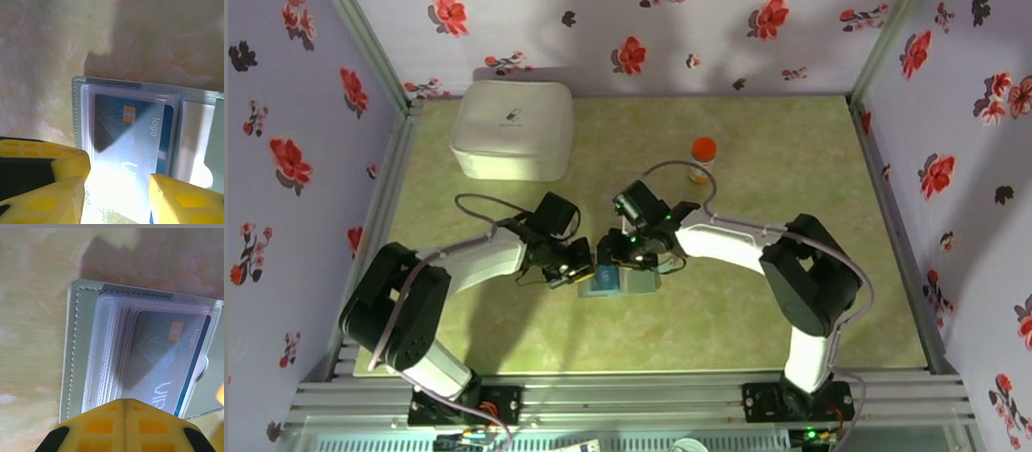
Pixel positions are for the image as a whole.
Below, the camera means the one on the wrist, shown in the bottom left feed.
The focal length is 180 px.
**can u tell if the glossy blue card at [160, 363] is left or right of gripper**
right

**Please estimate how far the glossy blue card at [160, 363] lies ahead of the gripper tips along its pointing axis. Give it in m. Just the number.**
0.016

